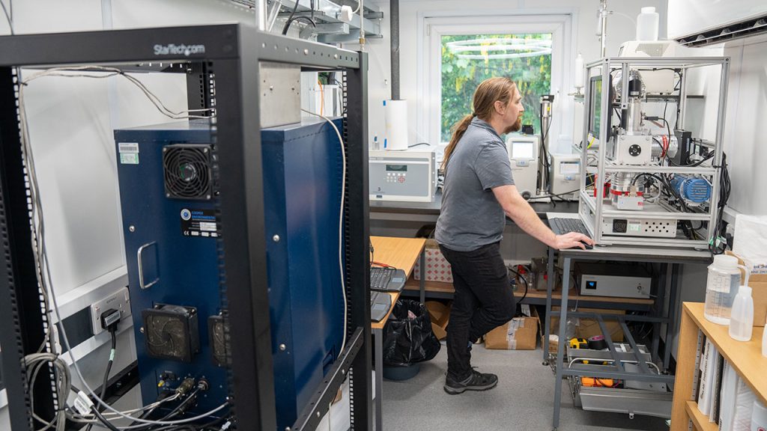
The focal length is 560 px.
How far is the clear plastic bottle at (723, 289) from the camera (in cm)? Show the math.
Edges: (729, 254), (723, 324)
Actual size ~ 22.1 cm
Size in pixels = sqrt((729 - 723)**2 + (324 - 254)**2) = 70 px
Depth = focal length * actual size / size in pixels = 560 * 22.1 / 70 = 176.8 cm
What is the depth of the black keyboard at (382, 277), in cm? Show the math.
Edges: (383, 266), (383, 291)
Actual size ~ 10.5 cm
Size in pixels = 291 - 266 = 25 px
Depth = focal length * actual size / size in pixels = 560 * 10.5 / 25 = 235.2 cm
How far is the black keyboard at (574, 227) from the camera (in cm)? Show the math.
Edges: (548, 222), (593, 246)
Actual size ~ 24.0 cm
Size in pixels = sqrt((593 - 548)**2 + (246 - 222)**2) = 51 px
Depth = focal length * actual size / size in pixels = 560 * 24.0 / 51 = 263.5 cm
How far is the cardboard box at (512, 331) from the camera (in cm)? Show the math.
Edges: (484, 335), (537, 335)
Actual size ~ 30.9 cm
Size in pixels = 537 - 484 = 53 px
Depth = focal length * actual size / size in pixels = 560 * 30.9 / 53 = 326.5 cm
